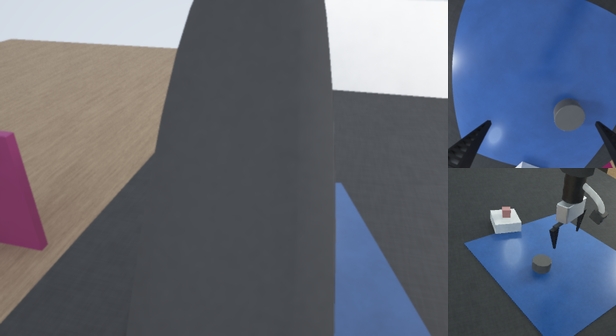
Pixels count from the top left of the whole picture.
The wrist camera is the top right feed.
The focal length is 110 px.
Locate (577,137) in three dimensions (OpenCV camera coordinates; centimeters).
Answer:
(10.1, 12.1, 21.0)

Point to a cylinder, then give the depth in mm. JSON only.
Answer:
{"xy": [569, 114], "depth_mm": 167}

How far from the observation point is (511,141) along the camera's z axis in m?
0.234

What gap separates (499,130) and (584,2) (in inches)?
12.31

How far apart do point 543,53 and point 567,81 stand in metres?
0.062

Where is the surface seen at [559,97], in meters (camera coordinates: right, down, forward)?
(0.048, 0.024, 0.190)

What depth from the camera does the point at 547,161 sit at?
242 mm

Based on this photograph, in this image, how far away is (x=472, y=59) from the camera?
0.626 feet

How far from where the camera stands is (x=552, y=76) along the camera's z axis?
0.182 m

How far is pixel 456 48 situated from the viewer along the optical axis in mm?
189

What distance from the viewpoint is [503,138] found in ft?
0.769

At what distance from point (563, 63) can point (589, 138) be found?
184mm

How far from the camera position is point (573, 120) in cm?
16.9

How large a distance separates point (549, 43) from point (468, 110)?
8.83 inches

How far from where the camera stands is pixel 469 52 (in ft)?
0.616
